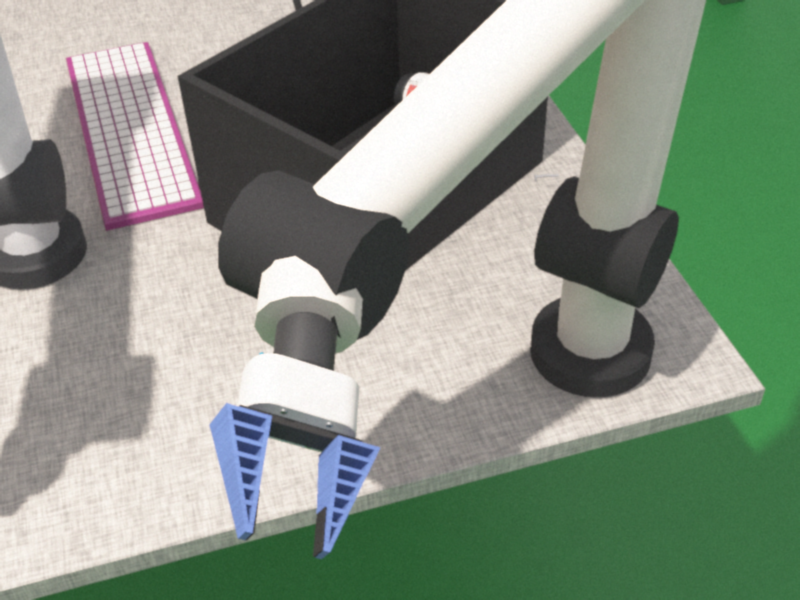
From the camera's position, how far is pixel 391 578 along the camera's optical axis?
172.4 centimetres

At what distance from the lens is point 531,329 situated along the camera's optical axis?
1212 mm

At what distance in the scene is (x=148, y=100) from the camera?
1.551m

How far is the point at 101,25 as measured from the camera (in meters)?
1.741

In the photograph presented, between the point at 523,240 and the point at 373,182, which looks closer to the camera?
the point at 373,182

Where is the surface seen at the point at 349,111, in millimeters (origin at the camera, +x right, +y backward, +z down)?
(-70, -1471, -263)

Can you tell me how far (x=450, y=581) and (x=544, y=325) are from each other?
0.702m

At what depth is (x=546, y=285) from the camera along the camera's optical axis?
4.147 ft

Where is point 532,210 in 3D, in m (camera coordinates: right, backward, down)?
(0.172, -1.366, -0.116)

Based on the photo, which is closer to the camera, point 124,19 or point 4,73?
point 4,73

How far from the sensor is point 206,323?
123.3 centimetres

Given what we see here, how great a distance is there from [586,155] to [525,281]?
292mm

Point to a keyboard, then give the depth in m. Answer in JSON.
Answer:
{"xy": [131, 137], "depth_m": 1.479}

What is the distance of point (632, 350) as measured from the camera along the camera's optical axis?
1.137 m

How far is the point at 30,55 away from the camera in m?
1.679

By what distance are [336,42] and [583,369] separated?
22.15 inches

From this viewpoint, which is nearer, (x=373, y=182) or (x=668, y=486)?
(x=373, y=182)

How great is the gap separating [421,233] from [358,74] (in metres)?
0.298
